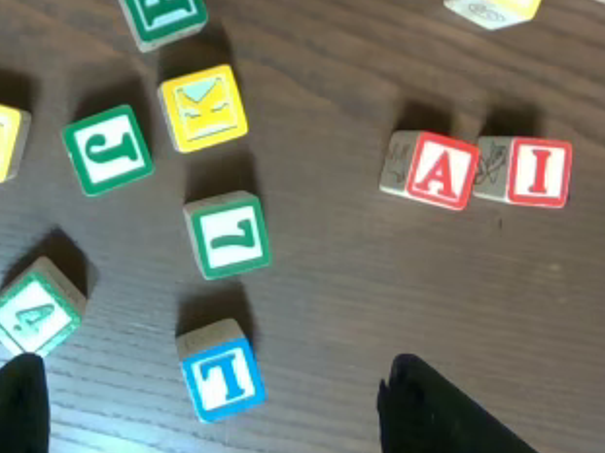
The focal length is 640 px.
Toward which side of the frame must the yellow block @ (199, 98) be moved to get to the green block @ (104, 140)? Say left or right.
left
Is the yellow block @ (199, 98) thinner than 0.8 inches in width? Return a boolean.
false
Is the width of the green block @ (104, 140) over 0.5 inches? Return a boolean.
true
